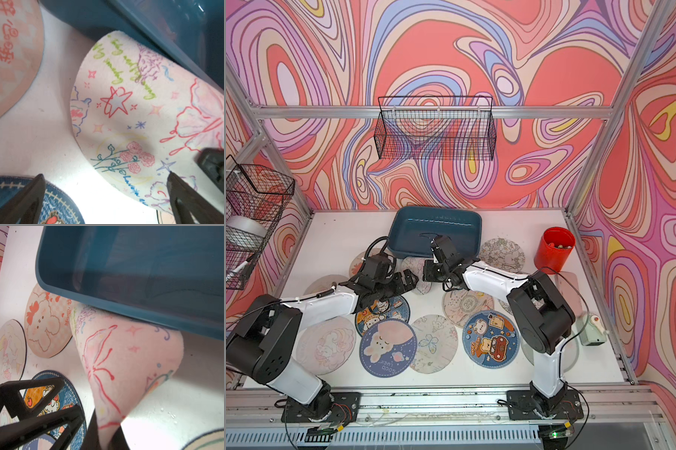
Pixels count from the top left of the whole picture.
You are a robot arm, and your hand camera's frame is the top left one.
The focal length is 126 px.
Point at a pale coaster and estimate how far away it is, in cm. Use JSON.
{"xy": [138, 108], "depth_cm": 10.1}
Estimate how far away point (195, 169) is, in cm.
10.3
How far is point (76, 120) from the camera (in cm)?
12.0
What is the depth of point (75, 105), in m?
0.117
